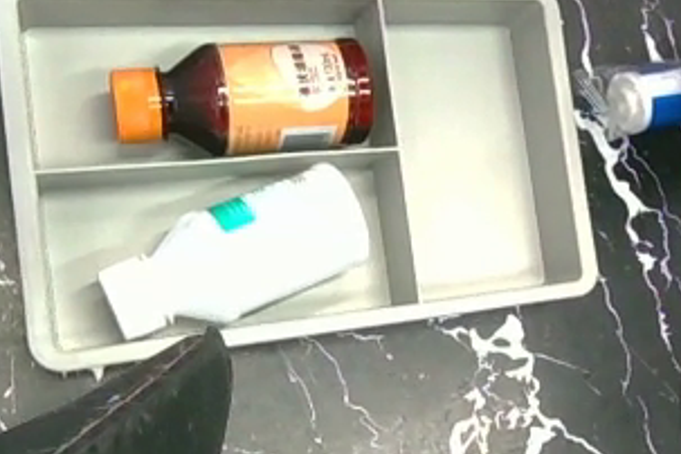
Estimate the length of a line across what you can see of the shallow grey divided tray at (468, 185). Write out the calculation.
Real size ≈ 23.3 cm
Edge pixels: (12, 179), (572, 114)
Apparent size = √((572 - 12)² + (179 - 114)²) = 564 px
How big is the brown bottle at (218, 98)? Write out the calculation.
Real size ≈ 9.8 cm
Edge pixels: (113, 102), (372, 94)
Apparent size = √((372 - 113)² + (102 - 94)²) = 259 px
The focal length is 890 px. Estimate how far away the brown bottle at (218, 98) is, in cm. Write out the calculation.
Distance from the camera = focal length × real size / apparent size = 890 × 9.8 / 259 = 33.7 cm
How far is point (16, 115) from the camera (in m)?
0.313
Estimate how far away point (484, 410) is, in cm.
41.0
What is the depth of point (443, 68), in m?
0.418
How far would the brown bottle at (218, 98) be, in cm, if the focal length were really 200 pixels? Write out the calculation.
Distance from the camera = focal length × real size / apparent size = 200 × 9.8 / 259 = 7.6 cm
